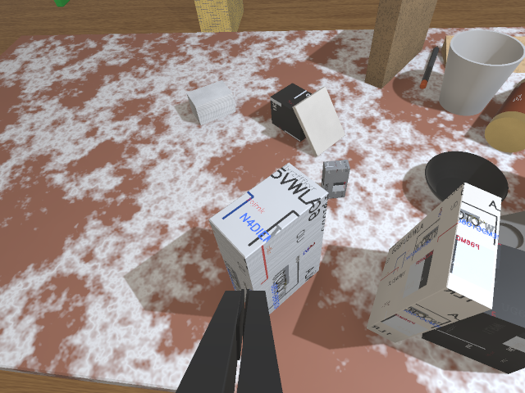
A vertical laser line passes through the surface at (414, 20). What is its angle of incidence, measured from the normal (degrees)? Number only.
90

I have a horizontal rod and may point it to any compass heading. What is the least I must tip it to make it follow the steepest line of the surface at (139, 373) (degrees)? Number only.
0

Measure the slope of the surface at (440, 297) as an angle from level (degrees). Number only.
90

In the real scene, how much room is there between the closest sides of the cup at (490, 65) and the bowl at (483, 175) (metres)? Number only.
0.11

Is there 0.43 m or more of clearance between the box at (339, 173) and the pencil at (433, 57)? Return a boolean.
false

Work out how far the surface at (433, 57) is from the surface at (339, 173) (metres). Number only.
0.35

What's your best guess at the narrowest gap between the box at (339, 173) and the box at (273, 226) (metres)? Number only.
0.08

